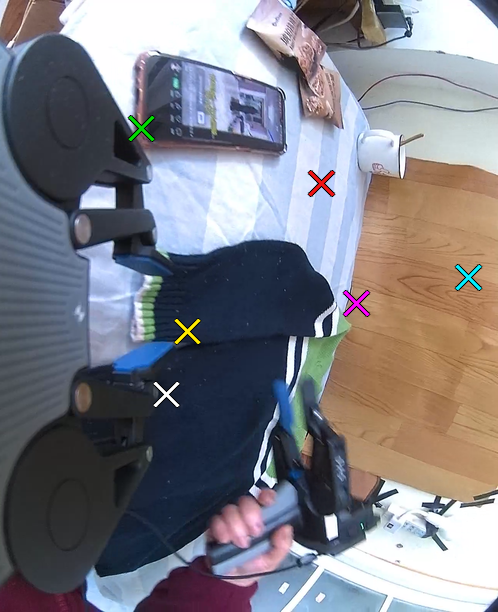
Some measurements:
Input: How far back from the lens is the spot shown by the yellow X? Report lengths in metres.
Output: roughly 0.235 metres
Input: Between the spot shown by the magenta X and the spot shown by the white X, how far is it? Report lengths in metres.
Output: roughly 0.505 metres
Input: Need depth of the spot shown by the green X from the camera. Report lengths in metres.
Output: roughly 0.149 metres
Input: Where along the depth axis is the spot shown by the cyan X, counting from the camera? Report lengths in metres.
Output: roughly 0.436 metres
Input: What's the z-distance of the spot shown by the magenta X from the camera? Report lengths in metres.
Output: roughly 0.606 metres
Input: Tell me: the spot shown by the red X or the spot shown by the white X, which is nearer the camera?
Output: the spot shown by the white X
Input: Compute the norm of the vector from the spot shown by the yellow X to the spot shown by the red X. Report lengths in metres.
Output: roughly 0.275 metres
